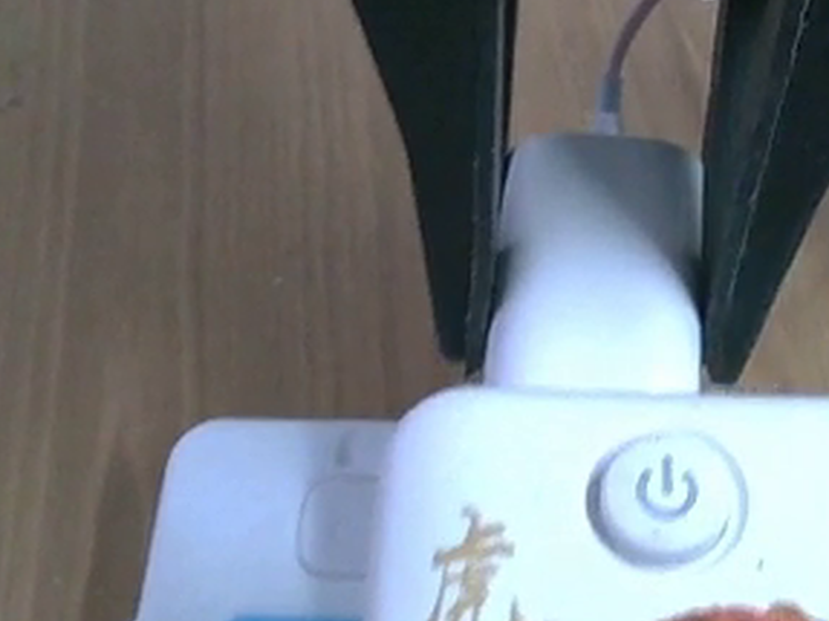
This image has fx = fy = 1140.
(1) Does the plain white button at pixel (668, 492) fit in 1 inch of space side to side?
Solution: Yes.
